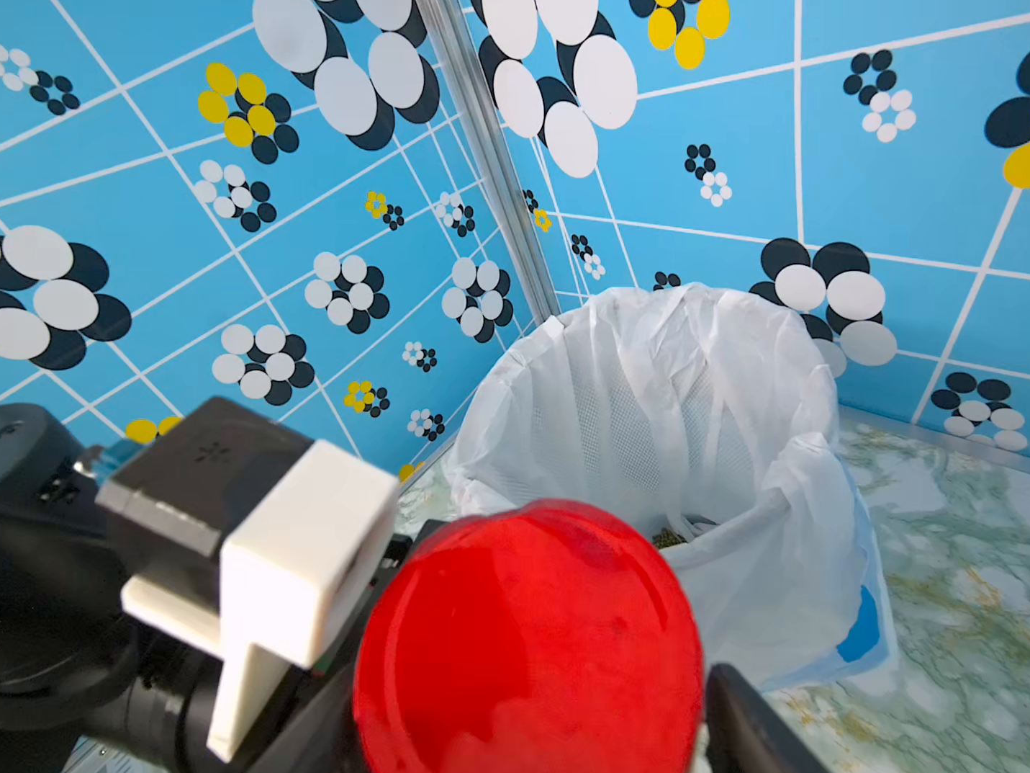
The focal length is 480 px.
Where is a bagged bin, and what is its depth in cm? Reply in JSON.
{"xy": [658, 410], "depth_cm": 43.4}
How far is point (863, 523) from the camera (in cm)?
24.9
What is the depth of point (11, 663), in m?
0.136
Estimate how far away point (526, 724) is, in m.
0.071
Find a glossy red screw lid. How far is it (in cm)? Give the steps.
Pixel: (528, 683)
Edge pixels: (355, 679), (703, 679)
Span in pixels = 703 - 355 = 348 px
Real span ≈ 5.4 cm
Distance from the camera = focal length * real span / span in pixels = 480 * 5.4 / 348 = 7.4 cm
